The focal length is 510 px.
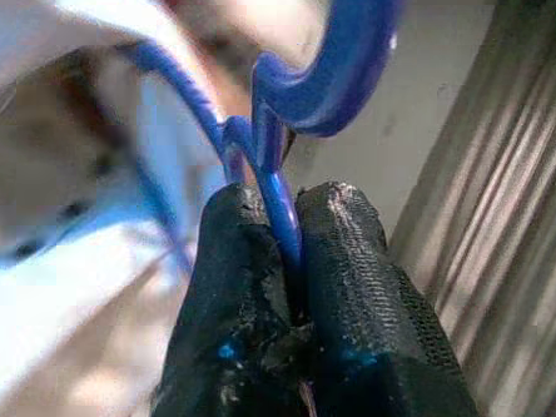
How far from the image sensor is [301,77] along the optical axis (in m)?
0.061

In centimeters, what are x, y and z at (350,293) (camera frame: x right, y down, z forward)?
(0.9, 1.0, 6.4)

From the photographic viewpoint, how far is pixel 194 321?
2.52 inches

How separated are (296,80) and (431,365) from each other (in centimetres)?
3.7

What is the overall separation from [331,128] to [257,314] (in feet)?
0.079

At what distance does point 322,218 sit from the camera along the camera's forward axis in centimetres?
7.6

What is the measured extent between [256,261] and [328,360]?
0.051 ft

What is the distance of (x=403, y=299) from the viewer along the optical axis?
0.065 meters

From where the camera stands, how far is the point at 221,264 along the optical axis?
6.8 centimetres

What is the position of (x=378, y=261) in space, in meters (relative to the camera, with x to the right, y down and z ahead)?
(0.013, 0.007, 0.069)

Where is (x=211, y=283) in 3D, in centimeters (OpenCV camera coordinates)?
(-0.9, 1.0, 6.7)

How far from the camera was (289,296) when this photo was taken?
2.80 inches

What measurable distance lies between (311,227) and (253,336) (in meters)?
0.022

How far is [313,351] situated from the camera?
64 mm

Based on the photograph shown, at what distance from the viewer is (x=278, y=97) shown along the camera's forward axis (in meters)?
0.065

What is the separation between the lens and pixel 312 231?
75 millimetres
